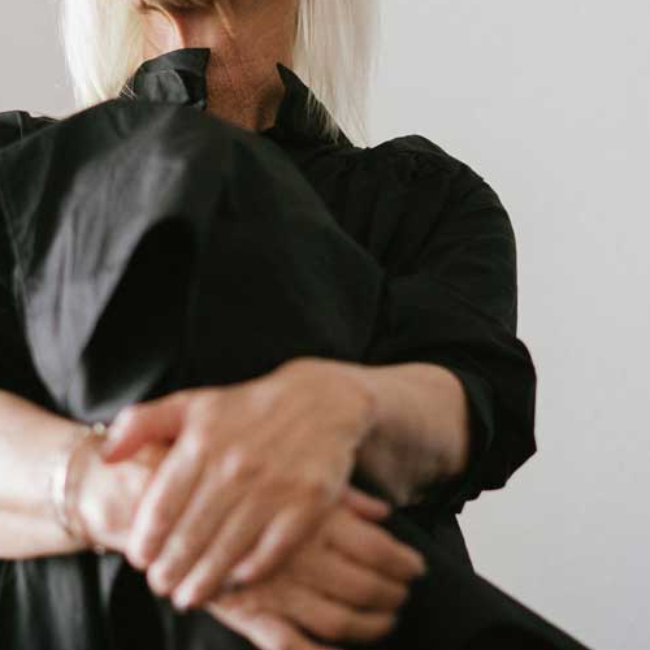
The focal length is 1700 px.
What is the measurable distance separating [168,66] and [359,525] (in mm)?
589

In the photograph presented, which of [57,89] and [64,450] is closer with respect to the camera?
[64,450]

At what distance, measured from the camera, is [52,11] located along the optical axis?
2.35 metres

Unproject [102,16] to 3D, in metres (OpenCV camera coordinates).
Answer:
(-0.18, -0.26, 1.41)

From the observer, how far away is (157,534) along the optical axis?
743 mm

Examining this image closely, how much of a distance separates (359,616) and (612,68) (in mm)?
1370

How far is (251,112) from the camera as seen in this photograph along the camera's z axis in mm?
1346

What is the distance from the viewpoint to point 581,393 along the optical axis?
1.98 meters

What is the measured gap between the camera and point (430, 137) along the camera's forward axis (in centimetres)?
214

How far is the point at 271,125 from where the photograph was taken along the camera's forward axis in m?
1.35

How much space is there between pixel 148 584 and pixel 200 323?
13 centimetres

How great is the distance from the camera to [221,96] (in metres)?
1.33

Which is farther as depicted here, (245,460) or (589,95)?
(589,95)

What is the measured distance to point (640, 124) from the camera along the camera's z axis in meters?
1.98

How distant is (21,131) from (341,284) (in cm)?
37

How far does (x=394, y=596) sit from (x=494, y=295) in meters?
0.45

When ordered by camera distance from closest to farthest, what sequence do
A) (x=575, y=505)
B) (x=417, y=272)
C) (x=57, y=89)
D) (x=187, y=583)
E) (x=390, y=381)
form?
(x=187, y=583)
(x=390, y=381)
(x=417, y=272)
(x=575, y=505)
(x=57, y=89)

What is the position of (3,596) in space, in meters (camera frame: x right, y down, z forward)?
(-0.17, 0.14, 0.88)

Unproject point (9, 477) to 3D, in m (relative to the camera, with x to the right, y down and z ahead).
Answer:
(-0.16, 0.08, 0.85)

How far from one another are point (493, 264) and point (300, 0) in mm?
314

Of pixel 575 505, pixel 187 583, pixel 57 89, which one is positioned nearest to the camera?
pixel 187 583

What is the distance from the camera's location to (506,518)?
78.6 inches

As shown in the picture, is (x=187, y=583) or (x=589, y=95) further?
(x=589, y=95)
